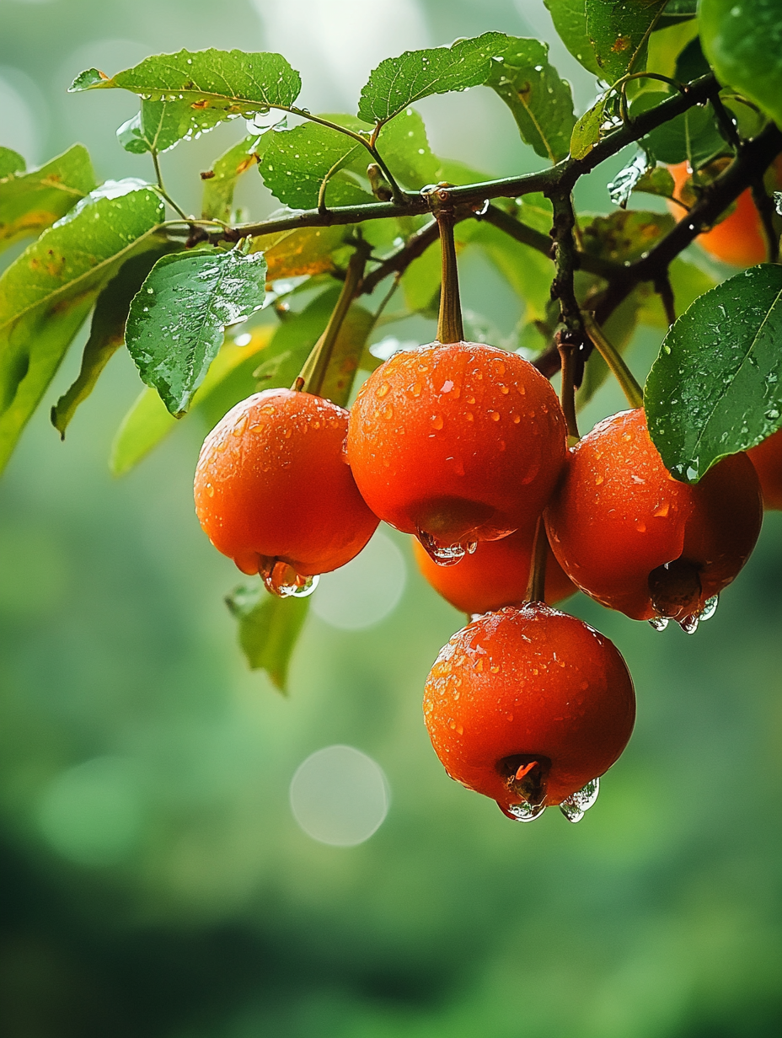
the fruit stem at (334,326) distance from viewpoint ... 19.0 cm
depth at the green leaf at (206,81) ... 17.0 cm
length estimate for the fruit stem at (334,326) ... 2.0 cm
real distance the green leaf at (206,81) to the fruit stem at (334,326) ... 3.5 cm
